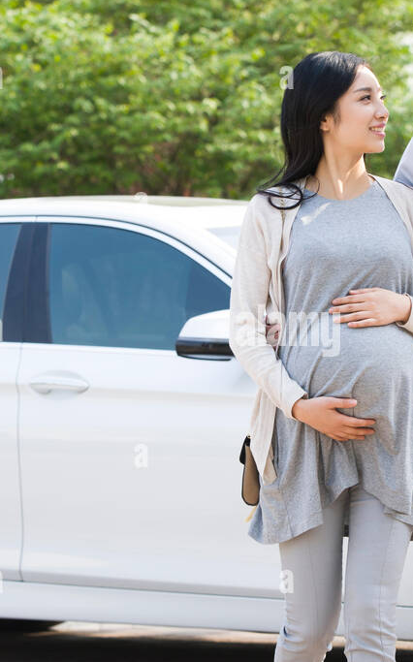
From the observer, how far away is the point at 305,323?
854cm

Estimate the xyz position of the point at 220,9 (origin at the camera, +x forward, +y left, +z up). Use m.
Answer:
(23.71, -0.10, 2.20)

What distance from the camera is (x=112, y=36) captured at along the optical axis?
2378 centimetres

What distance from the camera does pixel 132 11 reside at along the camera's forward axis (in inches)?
948

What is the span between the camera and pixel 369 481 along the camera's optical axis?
335 inches

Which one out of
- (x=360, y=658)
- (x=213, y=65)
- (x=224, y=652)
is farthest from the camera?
(x=213, y=65)

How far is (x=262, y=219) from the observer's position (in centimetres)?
859

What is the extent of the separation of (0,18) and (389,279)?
47.5 feet

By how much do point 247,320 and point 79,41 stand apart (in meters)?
13.9

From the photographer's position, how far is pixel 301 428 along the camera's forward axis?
8.56 metres

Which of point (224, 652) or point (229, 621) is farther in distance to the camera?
point (224, 652)

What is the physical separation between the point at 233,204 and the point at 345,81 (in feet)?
17.2

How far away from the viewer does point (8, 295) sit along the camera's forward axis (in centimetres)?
1282

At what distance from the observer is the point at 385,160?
24.5 metres

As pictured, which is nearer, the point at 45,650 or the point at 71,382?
the point at 71,382

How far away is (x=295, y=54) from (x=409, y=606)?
12904 millimetres

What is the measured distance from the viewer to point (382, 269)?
8.49 meters

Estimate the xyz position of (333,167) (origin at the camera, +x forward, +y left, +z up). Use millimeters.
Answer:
(8688, -320, 411)

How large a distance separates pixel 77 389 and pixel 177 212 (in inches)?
35.0

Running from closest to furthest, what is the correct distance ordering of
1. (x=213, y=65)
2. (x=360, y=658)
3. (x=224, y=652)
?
(x=360, y=658)
(x=224, y=652)
(x=213, y=65)

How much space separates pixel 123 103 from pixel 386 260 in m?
14.4

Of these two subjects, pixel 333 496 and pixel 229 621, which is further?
pixel 229 621

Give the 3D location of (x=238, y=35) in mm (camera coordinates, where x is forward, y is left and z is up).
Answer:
(23936, -225, 2042)
